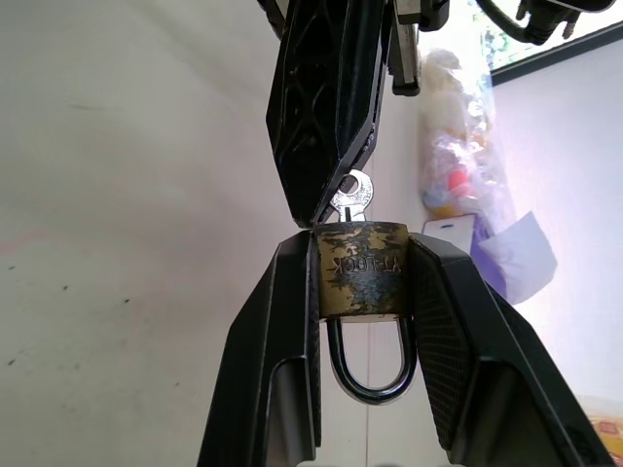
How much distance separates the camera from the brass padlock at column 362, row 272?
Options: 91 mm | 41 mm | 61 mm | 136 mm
91 mm
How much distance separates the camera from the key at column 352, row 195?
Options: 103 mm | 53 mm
103 mm
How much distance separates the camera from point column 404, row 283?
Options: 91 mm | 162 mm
91 mm
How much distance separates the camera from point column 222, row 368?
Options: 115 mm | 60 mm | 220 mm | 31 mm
60 mm
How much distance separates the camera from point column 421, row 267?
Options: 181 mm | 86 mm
86 mm
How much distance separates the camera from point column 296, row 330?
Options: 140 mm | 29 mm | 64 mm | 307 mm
64 mm
